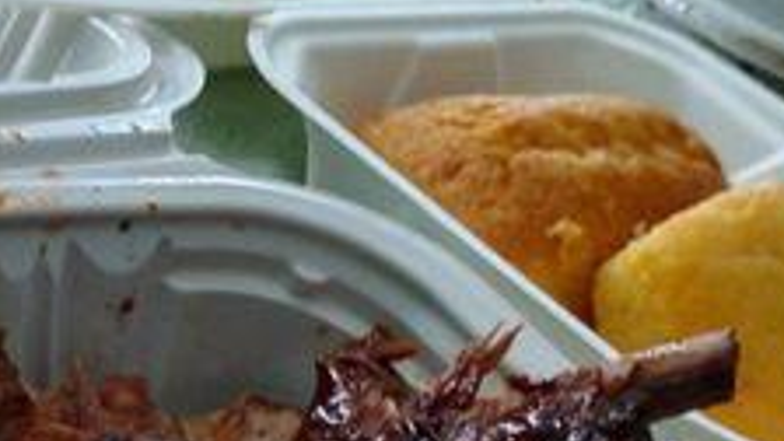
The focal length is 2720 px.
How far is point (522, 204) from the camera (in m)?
0.59
